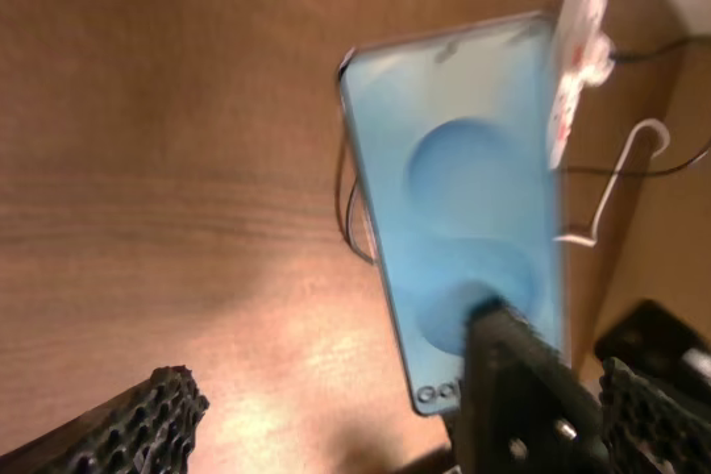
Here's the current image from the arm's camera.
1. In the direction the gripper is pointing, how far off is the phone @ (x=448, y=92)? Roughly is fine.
~3 inches
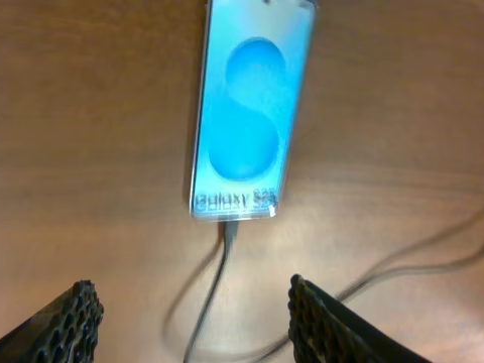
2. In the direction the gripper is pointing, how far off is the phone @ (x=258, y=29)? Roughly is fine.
~6 inches
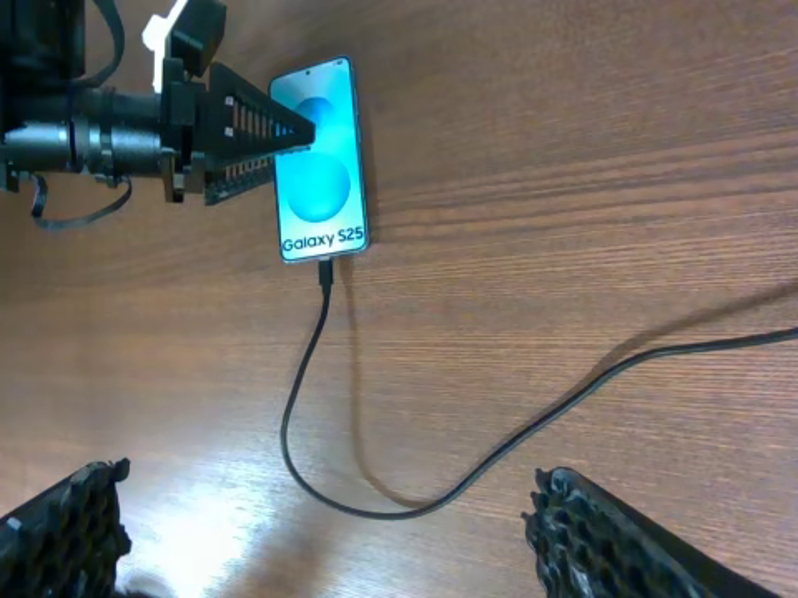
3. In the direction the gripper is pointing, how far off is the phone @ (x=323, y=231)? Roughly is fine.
~12 inches
